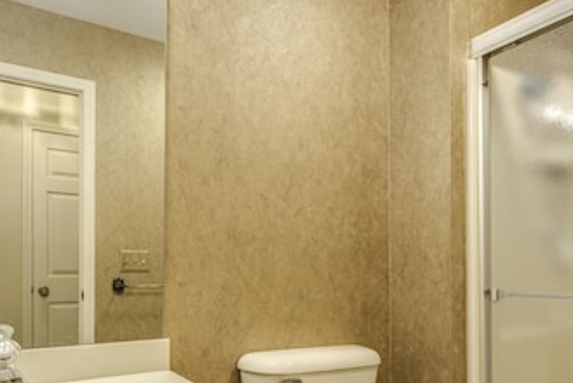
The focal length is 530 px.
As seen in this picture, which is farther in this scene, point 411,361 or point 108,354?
point 411,361

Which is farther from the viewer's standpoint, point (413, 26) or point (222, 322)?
point (413, 26)

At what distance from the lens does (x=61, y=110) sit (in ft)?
5.02

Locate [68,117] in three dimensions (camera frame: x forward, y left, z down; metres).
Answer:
(1.54, 0.57, -0.19)

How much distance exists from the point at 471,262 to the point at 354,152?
58 cm

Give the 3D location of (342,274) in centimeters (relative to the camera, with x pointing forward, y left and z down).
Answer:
(187, -21, 30)

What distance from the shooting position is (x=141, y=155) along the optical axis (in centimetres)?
158

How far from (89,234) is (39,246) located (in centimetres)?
12

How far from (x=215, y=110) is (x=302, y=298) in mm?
673

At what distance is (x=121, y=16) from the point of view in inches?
62.8

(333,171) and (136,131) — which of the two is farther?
(333,171)

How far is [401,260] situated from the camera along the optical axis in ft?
6.29

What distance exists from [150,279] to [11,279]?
0.33 meters

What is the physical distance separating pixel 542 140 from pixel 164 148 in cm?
116

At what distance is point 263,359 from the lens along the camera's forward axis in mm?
1575

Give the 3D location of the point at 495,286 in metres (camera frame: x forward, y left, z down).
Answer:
(1.70, -0.71, 0.32)

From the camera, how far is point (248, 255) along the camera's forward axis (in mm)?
1708

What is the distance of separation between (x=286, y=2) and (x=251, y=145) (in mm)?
517

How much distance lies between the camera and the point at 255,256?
5.64 feet

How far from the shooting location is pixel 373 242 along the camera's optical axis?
195 cm

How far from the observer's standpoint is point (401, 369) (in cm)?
187
